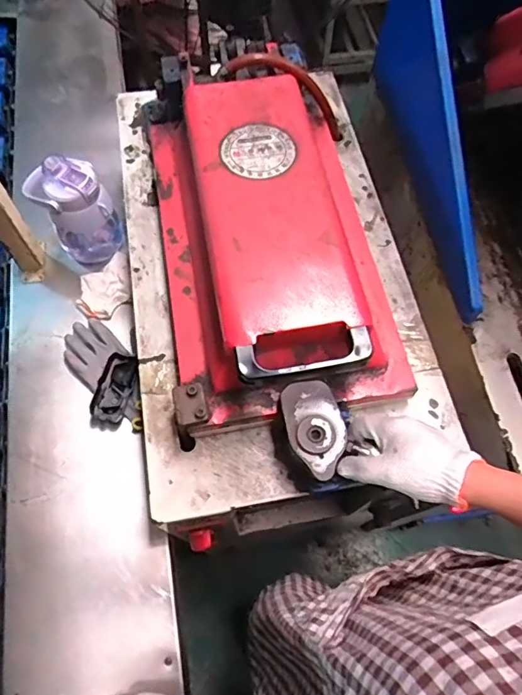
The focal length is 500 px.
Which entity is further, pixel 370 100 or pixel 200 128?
pixel 370 100

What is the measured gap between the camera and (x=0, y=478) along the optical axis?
777mm

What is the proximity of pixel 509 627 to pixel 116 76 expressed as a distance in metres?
1.285

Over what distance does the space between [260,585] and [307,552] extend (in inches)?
6.17

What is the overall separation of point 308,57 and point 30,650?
2667 mm

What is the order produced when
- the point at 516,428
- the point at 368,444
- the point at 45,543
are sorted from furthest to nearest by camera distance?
the point at 45,543 > the point at 516,428 > the point at 368,444

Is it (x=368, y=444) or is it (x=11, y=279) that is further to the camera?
(x=11, y=279)

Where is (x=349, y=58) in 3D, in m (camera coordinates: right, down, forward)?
(0.431, -1.410, 2.422)

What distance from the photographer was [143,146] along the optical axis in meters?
0.849

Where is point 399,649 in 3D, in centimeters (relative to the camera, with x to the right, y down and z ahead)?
(8.6, 18.8, 30.9)

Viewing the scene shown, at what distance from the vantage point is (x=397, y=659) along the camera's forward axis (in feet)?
0.982

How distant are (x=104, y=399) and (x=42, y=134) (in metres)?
0.624

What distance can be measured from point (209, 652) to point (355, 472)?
3.392 feet

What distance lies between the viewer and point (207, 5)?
4.801ft

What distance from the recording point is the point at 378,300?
67.5 centimetres

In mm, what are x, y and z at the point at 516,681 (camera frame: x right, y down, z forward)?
(127, 167, 247)

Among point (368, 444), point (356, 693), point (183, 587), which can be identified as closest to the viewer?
point (356, 693)

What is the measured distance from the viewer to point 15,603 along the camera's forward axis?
0.689 m

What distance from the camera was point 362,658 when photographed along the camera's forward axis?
0.337 m

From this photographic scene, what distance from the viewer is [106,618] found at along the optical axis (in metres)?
0.687

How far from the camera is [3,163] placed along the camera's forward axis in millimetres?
1056

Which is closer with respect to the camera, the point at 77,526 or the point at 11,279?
the point at 77,526

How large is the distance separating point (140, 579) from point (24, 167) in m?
0.827
